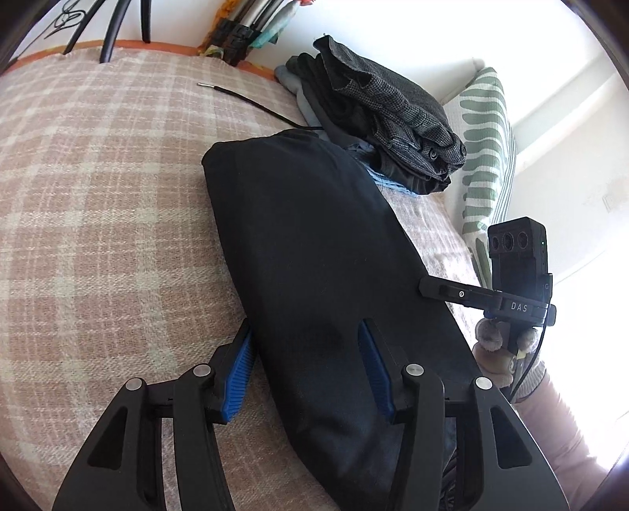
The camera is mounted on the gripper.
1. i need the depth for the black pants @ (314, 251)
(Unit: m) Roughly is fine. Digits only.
0.14
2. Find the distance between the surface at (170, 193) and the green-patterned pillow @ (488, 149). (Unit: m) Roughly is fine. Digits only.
0.67
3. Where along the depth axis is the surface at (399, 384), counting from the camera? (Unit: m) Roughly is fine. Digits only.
0.07
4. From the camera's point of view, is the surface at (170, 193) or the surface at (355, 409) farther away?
surface at (170, 193)
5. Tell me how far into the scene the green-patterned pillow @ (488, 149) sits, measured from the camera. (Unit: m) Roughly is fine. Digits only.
0.44
